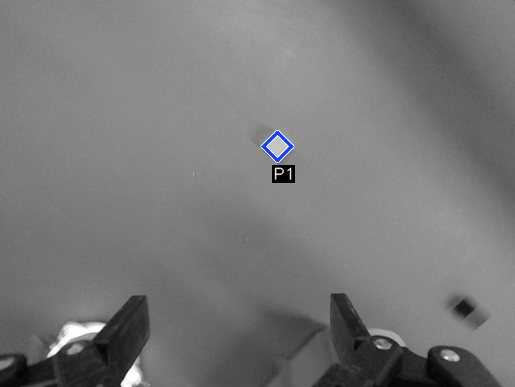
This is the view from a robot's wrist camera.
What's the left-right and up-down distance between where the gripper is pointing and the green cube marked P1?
38 mm to the right; 115 mm up
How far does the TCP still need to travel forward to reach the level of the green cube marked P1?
370 mm
